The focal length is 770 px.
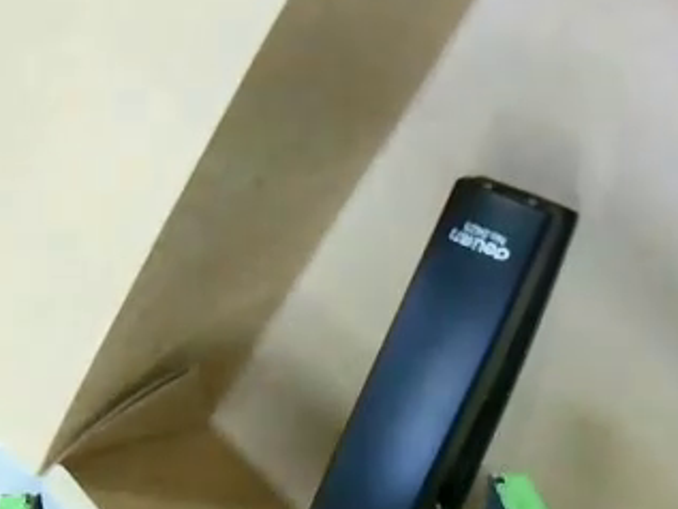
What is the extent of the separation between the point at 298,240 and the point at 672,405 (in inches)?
4.86

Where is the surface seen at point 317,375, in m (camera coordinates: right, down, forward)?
(-0.007, 0.040, 0.259)

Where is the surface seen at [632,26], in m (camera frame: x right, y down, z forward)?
(0.086, -0.066, 0.208)

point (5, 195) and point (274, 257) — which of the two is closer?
point (5, 195)

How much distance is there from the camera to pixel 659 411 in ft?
0.69

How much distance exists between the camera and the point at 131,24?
182 mm

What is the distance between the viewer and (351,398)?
0.834 feet

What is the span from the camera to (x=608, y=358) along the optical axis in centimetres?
21.7

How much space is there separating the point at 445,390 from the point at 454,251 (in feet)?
0.12

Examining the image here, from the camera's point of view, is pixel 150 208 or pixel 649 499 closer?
pixel 150 208

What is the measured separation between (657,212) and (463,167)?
6.0 centimetres

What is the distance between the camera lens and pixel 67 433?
0.663 feet

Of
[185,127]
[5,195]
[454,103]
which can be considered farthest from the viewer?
[454,103]

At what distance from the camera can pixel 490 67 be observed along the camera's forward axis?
228 millimetres

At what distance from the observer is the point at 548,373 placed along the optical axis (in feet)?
0.74

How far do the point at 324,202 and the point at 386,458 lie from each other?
0.08 meters

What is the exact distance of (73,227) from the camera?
0.626 ft

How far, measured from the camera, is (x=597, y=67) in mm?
214

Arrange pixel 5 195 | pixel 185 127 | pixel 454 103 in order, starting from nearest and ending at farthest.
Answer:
1. pixel 185 127
2. pixel 5 195
3. pixel 454 103

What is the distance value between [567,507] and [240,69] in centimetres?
15.9

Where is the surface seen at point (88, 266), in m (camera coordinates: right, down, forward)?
(-0.063, 0.003, 0.189)

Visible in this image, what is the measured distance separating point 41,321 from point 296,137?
0.275 feet

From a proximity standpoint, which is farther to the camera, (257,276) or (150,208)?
(257,276)
